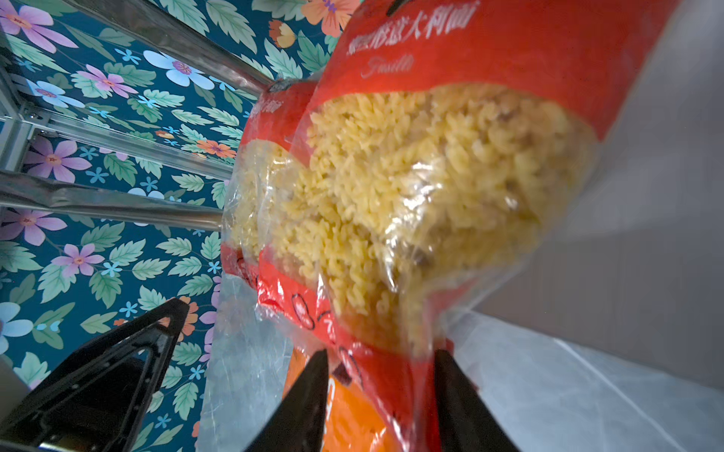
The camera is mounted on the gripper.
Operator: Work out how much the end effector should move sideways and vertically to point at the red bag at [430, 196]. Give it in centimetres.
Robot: right: 2.1, up: 5.3
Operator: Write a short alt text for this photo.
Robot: Red and clear bags of spiral pasta lie near a gripper's dark fingers, with a teal floral pattern on the left.
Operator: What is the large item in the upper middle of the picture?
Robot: A clear and red bag of spiral pasta
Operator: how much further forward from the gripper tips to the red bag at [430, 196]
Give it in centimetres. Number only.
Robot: 2.7
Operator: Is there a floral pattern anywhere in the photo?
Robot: Yes, there are flowers and leaves on a dark teal background.
